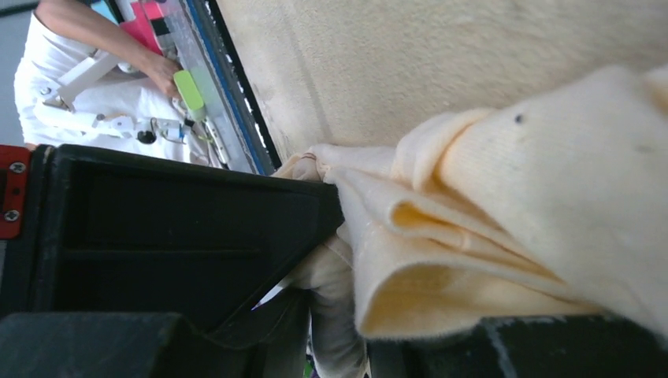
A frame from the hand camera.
**Depth order question: does point (280, 117) come after point (65, 225) going away from the camera? Write 1 for yes and 0 for no.**
1

**Looking at this photo, what's the depth of point (443, 112) (mm)?**
Roughly 65 mm.

**Guess how far point (429, 213) is from the lens. In mm, please.**
Roughly 62 mm.

**How far back from the lens is point (324, 99) (mm)?**
Roughly 117 mm.

